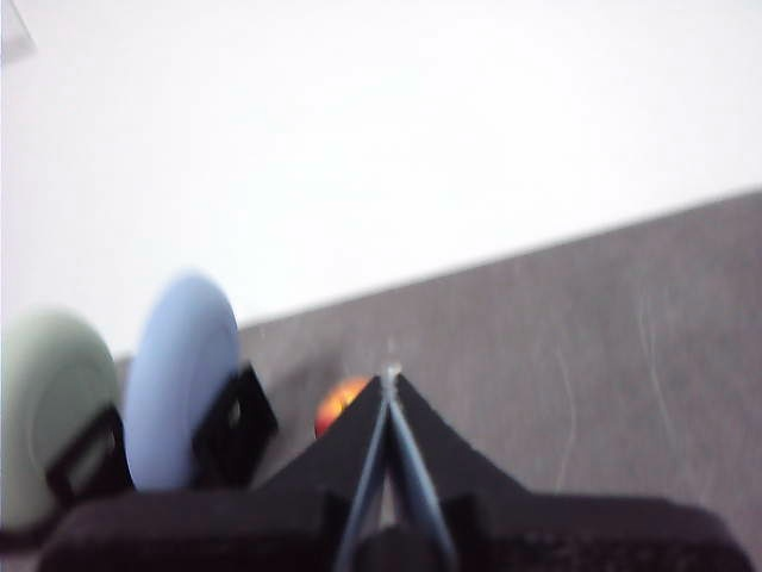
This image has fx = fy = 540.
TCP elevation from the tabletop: 23.5 centimetres.
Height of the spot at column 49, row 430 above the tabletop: 10.7 centimetres.
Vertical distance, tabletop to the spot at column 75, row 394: 11.5 centimetres.
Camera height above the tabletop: 30.7 centimetres.
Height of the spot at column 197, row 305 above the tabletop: 17.3 centimetres.
